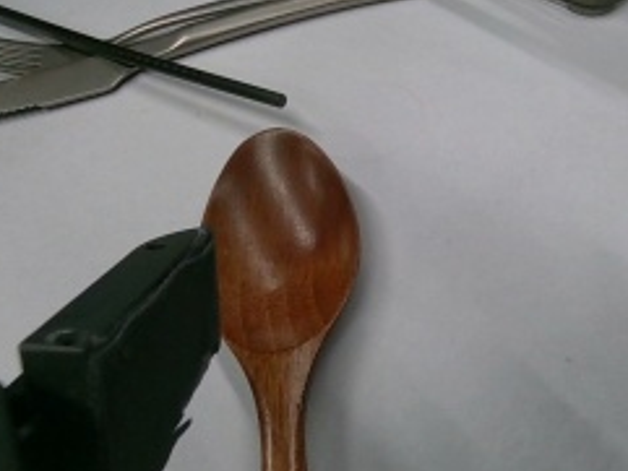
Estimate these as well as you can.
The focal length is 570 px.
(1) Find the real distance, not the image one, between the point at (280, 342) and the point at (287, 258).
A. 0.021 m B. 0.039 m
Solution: A
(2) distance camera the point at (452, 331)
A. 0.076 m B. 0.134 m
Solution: B
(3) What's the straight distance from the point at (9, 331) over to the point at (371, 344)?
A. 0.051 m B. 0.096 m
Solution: B
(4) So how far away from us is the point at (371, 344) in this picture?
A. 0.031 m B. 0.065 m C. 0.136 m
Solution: C
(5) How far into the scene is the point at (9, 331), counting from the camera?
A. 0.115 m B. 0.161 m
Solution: B
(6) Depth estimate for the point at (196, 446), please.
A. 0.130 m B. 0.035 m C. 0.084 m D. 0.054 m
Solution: A
